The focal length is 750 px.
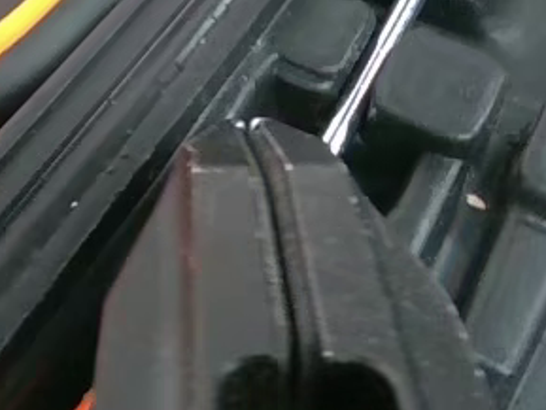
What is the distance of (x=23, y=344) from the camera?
0.09 meters

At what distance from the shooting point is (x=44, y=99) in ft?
0.33

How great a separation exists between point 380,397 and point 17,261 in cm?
5.1

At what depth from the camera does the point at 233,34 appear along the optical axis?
0.11 meters

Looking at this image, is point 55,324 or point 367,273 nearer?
point 367,273

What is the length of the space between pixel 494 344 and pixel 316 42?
0.173ft

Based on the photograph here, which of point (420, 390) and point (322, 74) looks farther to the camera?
point (322, 74)

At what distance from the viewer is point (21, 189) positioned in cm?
9.4

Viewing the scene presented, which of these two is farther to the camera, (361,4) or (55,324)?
(361,4)

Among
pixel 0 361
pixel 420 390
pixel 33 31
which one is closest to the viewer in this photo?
pixel 420 390

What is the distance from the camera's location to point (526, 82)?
137 mm

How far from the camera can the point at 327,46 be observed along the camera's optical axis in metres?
0.12

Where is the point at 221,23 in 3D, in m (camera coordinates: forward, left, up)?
(0.114, 0.008, 0.028)

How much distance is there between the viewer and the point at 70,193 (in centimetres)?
9.6

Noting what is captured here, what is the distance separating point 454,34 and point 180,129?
64 millimetres

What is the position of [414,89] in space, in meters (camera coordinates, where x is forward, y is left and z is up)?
(0.118, -0.022, 0.018)

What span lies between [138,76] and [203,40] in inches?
0.49

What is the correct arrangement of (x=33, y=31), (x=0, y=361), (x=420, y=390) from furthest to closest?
(x=33, y=31) → (x=0, y=361) → (x=420, y=390)

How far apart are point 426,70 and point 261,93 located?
2.6 centimetres

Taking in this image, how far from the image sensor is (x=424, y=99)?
0.12 meters

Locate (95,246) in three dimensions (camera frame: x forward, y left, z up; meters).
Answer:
(0.094, 0.023, -0.005)

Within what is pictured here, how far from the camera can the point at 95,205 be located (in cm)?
9.5

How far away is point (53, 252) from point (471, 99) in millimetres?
67
